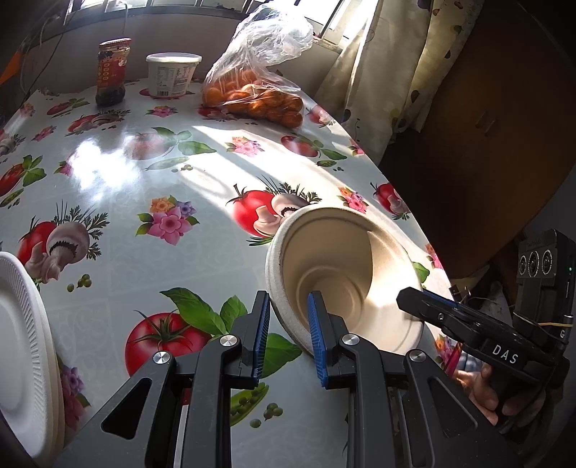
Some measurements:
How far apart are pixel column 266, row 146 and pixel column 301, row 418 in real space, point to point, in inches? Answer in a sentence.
The 3D distance between pixel column 266, row 146 and pixel column 301, row 418 comes to 13.4 inches.
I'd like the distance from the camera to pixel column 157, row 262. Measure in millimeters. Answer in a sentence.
Pixel column 157, row 262 is at a depth of 157 millimeters.
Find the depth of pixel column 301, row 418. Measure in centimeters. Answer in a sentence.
The depth of pixel column 301, row 418 is 12.5 centimeters.
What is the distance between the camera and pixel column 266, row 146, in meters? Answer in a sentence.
The distance between the lens and pixel column 266, row 146 is 0.319 meters.
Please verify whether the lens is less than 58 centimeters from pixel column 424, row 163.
no
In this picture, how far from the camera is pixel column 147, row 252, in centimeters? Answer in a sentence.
Looking through the camera, pixel column 147, row 252 is about 15.7 centimeters away.
